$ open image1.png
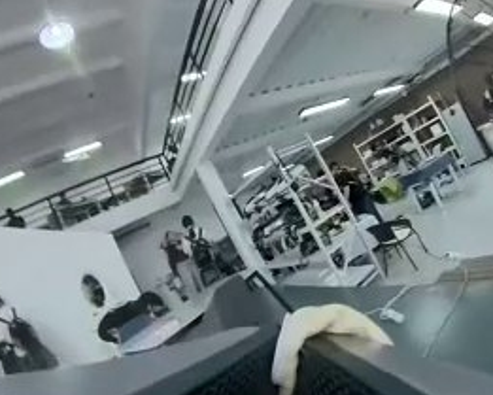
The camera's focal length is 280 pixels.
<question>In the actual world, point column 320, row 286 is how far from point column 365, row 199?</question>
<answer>1.48 m.</answer>
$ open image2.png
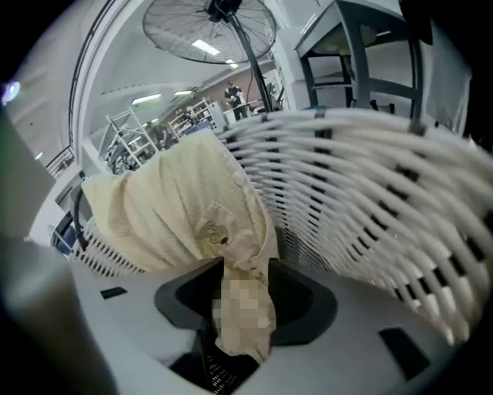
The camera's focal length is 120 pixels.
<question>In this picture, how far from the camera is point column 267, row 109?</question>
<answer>0.50 m.</answer>
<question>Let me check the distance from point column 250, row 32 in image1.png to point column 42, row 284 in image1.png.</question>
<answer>4.40 m.</answer>
